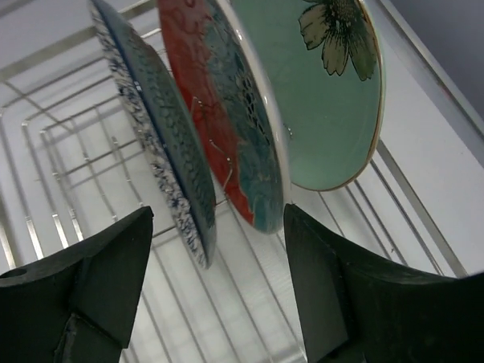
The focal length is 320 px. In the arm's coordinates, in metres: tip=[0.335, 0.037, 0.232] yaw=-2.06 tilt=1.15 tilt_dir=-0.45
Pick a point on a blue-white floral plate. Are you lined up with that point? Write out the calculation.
Blue-white floral plate: pixel (151, 98)
Spot straight below the gripper: (242, 240)
Error right in the picture ≈ -0.030 m
Error up in the picture ≈ 0.053 m
Picture right, in the arm's axes = (cos(yaw), sin(yaw)) = (cos(-2.06), sin(-2.06)) = (-0.470, -0.883)
Picture up, in the arm's axes = (-sin(yaw), cos(yaw)) = (0.883, -0.470)
Move = error right × picture right + error up × picture up = -0.030 × (-0.470, -0.883) + 0.053 × (0.883, -0.470) = (0.061, 0.002) m
Target = tip + move = (0.335, 0.037) + (0.061, 0.002) = (0.396, 0.039) m
Distance to move = √(0.061² + 0.002²) = 0.061 m
Lined up (within 0.02 m)? 0.061 ≥ 0.02, so no
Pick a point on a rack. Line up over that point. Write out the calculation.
Rack: pixel (78, 174)
Spot straight below the gripper: (242, 240)
Error right in the picture ≈ -0.194 m
Error up in the picture ≈ 0.080 m
Picture right, in the arm's axes = (cos(yaw), sin(yaw)) = (cos(-2.06), sin(-2.06)) = (-0.470, -0.883)
Picture up, in the arm's axes = (-sin(yaw), cos(yaw)) = (0.883, -0.470)
Move = error right × picture right + error up × picture up = -0.194 × (-0.470, -0.883) + 0.080 × (0.883, -0.470) = (0.162, 0.134) m
Target = tip + move = (0.335, 0.037) + (0.162, 0.134) = (0.497, 0.171) m
Distance to move = √(0.162² + 0.134²) = 0.210 m
Lined up before moving (within 0.02 m)? 0.210 ≥ 0.02, so no
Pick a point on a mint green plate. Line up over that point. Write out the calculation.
Mint green plate: pixel (308, 25)
Spot straight below the gripper: (242, 240)
Error right in the picture ≈ 0.062 m
Error up in the picture ≈ 0.147 m
Picture right, in the arm's axes = (cos(yaw), sin(yaw)) = (cos(-2.06), sin(-2.06)) = (-0.470, -0.883)
Picture up, in the arm's axes = (-sin(yaw), cos(yaw)) = (0.883, -0.470)
Move = error right × picture right + error up × picture up = 0.062 × (-0.470, -0.883) + 0.147 × (0.883, -0.470) = (0.101, -0.124) m
Target = tip + move = (0.335, 0.037) + (0.101, -0.124) = (0.436, -0.087) m
Distance to move = √(0.101² + (-0.124)²) = 0.160 m
Lined up before moving (within 0.02 m)? 0.160 ≥ 0.02, so no
